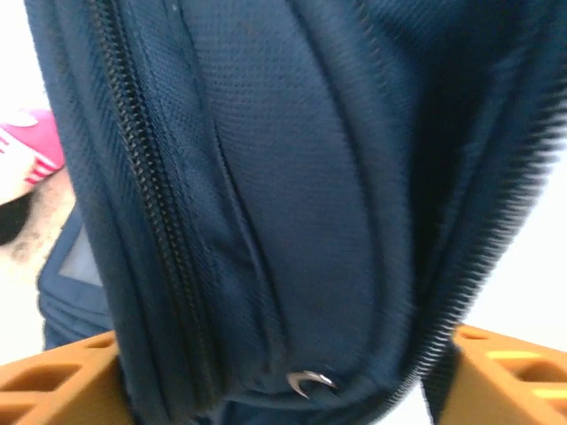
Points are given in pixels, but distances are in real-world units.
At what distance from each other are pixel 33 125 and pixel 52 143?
0.085ft

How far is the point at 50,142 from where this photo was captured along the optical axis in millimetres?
388

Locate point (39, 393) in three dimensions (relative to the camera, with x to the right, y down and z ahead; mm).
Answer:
(-42, 32, 60)

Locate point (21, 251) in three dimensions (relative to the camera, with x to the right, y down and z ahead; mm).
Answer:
(-298, 47, 394)

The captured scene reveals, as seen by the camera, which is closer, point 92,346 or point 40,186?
point 92,346

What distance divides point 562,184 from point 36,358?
0.997 ft

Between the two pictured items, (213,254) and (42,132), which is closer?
(213,254)

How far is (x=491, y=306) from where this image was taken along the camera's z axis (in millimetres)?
224

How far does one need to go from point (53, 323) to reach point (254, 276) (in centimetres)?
26.6

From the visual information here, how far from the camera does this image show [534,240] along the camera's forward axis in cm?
23.1

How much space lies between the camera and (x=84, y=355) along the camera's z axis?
0.238 ft

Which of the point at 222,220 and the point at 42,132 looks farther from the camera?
the point at 42,132

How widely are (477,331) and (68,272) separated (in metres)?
0.299

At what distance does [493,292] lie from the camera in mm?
227

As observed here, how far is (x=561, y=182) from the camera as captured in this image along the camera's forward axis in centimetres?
24.0

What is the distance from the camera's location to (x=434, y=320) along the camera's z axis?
2.71 inches

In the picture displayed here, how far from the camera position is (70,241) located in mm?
294
